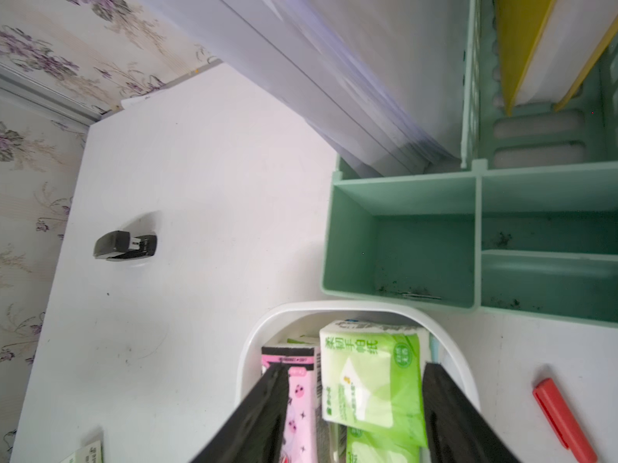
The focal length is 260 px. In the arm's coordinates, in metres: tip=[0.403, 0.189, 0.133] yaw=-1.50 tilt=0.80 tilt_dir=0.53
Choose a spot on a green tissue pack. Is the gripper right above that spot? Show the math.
Green tissue pack: at (373, 380)
Spot straight below the gripper: (393, 350)
Offset right in the picture ≈ -0.013 m
Offset up in the picture ≈ -0.017 m
Picture right, in the arm's axes = (cos(yaw), sin(yaw)) = (cos(-1.50), sin(-1.50)) = (0.071, -0.997)
Picture up, in the arm's axes = (-sin(yaw), cos(yaw)) = (0.997, 0.071)
Move = offset right × picture right + offset up × picture up = -0.013 × (0.071, -0.997) + (-0.017) × (0.997, 0.071) = (-0.018, 0.012) m
Goal = tip + move = (0.403, 0.189) + (-0.018, 0.012) = (0.385, 0.201) m
Length of the move = √((-0.018)² + 0.012²) = 0.022 m
Lined up (within 0.02 m)? 0.022 ≥ 0.02, so no
